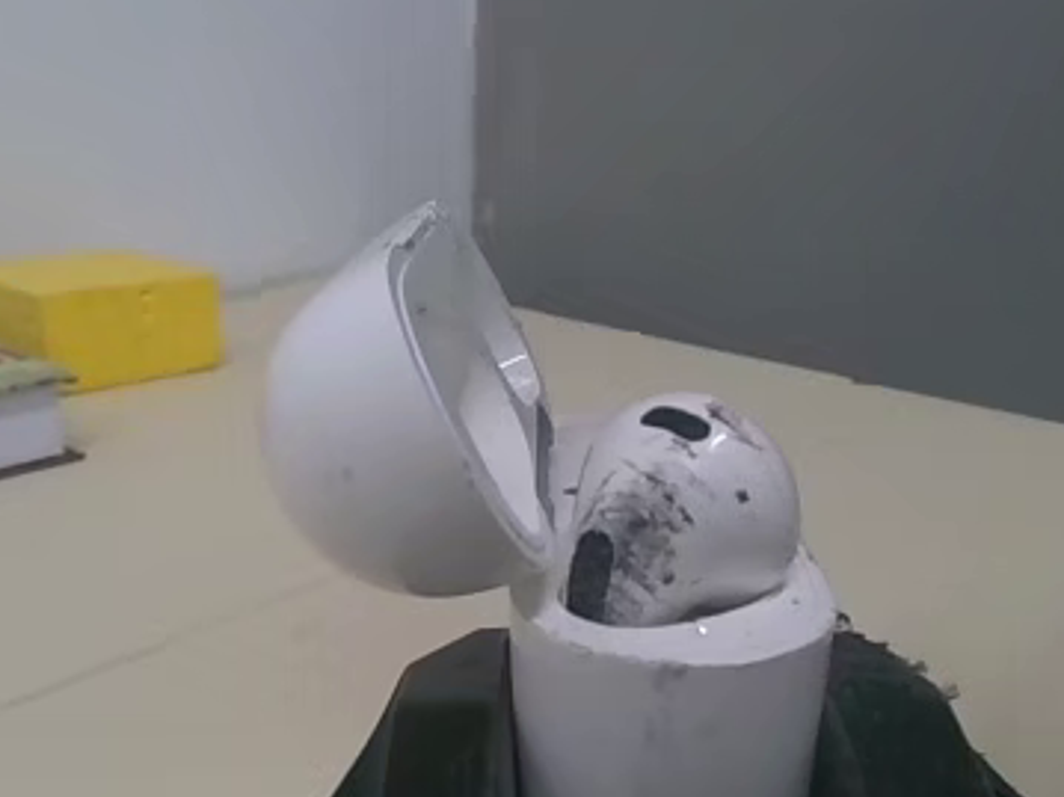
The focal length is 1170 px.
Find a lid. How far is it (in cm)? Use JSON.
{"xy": [404, 413], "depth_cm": 6.6}
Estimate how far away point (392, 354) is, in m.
0.07
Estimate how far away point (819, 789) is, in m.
0.07
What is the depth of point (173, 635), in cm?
33.6
